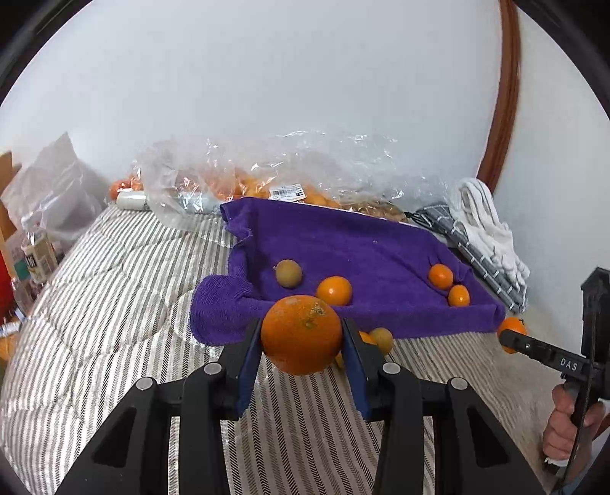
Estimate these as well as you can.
How far would I have to move to get from the surface at (426,110) to the surface at (278,104) in a straight line? Give it in centimeters. Answer in JSON.
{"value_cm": 37.0}
Tell me whether the surface at (267,222) is closer to the camera than the surface at (426,110). Answer in JSON.
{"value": true}
At what distance from the camera does the surface at (278,104) appear? Give it in centimeters. Answer in JSON.
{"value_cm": 38.0}
At what distance from the camera does the surface at (307,378) appear? Give it in centimeters. Answer in JSON.
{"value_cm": 16.1}
Where along the depth axis is the surface at (297,178), counting from the camera? Give it in centimeters. Answer in JSON.
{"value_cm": 40.0}
Tell me how far into the scene the surface at (310,139) sits, measured from the camera. Give it in centimeters. Answer in JSON.
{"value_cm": 40.3}
What's the distance from my viewpoint to the surface at (162,134)? Give it in centimeters. Answer in JSON.
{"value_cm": 35.3}
What's the as-the-crow-flies distance from the surface at (310,139) to the surface at (297,178)? Give it in centimeters. Answer in JSON.
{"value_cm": 9.0}
